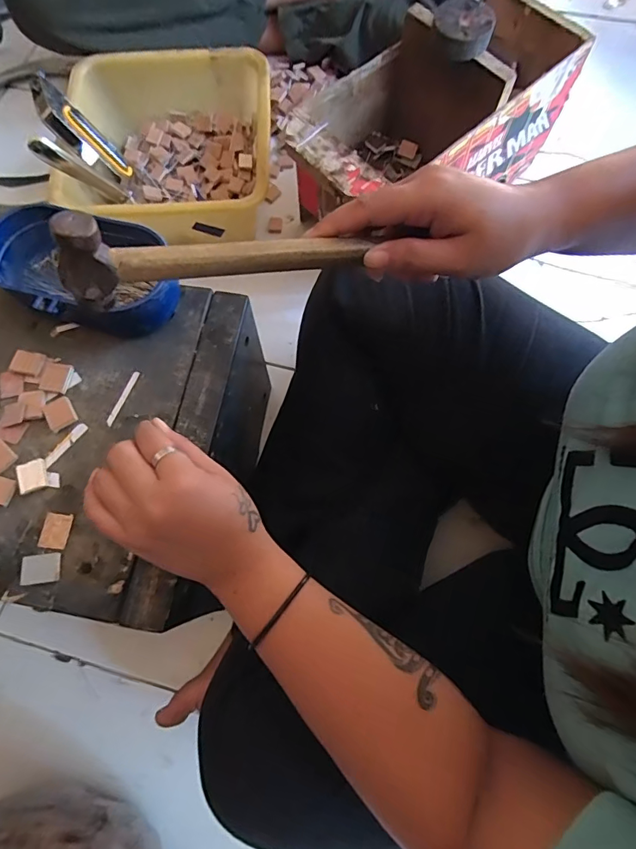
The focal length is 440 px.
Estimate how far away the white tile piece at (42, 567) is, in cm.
31.6
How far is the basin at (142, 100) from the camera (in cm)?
59.6
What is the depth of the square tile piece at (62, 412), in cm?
35.3
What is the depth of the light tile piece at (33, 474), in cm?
33.7
